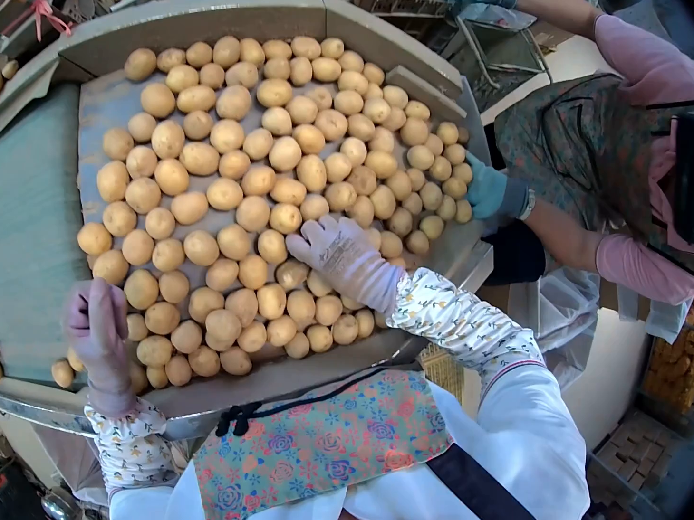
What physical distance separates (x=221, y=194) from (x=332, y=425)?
0.292m

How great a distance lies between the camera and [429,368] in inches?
47.82

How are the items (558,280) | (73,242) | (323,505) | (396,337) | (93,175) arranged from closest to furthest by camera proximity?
1. (323,505)
2. (73,242)
3. (93,175)
4. (396,337)
5. (558,280)

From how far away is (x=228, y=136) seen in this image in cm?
34.2

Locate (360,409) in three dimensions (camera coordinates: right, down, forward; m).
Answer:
(0.017, 0.142, 0.255)

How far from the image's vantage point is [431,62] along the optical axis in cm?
39.2

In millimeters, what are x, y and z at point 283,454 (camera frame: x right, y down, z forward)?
(-49, 169, 209)

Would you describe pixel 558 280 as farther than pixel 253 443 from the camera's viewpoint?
Yes

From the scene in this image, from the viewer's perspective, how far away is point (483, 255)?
18.66 inches

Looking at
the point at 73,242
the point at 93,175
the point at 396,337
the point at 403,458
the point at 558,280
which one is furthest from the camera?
the point at 558,280

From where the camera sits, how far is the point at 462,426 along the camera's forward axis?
22.7 centimetres

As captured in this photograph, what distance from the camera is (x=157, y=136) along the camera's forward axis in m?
0.294

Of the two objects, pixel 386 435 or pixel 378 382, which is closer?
pixel 386 435

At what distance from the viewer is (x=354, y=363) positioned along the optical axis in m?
0.405

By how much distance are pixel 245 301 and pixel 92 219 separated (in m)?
0.261

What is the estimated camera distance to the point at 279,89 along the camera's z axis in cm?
35.7

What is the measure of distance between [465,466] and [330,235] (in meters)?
0.288

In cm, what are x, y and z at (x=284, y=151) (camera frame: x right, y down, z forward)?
(-8.2, -14.7, 37.2)

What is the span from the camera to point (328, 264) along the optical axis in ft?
1.154

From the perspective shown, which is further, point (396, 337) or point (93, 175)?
point (396, 337)

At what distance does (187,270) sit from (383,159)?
340 millimetres

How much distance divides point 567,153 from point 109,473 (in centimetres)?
106.7

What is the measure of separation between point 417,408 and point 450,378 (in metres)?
1.183
